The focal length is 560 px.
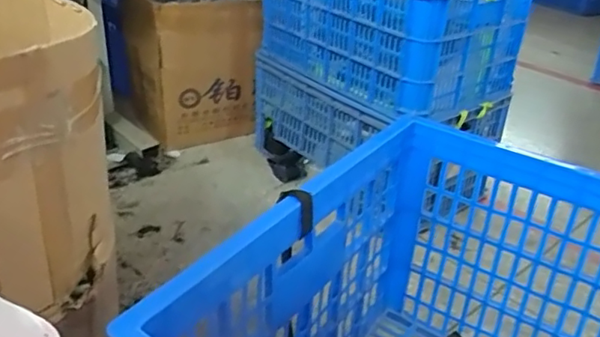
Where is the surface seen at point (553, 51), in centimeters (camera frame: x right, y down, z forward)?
(112.9, -52.4, 245.7)

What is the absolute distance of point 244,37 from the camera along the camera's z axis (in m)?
1.506

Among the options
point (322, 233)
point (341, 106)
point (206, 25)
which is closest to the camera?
point (322, 233)

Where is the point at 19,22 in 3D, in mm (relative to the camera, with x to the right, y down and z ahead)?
(-408, -214, 818)

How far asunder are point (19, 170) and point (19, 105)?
0.194 feet

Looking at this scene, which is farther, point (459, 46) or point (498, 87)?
point (498, 87)

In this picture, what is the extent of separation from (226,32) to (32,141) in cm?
103.1

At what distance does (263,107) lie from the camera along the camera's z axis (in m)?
1.546

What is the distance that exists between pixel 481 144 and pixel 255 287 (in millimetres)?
429

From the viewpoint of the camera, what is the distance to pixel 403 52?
3.719 feet

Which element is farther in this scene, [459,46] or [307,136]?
[307,136]

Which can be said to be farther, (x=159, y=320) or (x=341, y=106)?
(x=341, y=106)

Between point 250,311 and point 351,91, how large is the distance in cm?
70.5

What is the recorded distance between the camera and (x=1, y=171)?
1.629ft

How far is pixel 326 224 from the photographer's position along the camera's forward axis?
2.603 ft

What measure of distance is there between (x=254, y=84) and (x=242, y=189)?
0.329 meters

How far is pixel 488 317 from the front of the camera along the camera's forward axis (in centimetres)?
113.0

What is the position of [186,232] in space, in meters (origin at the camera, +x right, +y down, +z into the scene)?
(-0.258, 0.143, 1.303)

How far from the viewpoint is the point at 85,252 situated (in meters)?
0.636

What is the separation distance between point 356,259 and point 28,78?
577mm

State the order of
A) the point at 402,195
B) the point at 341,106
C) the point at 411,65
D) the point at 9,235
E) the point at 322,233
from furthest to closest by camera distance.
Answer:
the point at 341,106 → the point at 411,65 → the point at 402,195 → the point at 322,233 → the point at 9,235

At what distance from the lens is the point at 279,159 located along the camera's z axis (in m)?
1.534

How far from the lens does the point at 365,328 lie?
103.9 cm
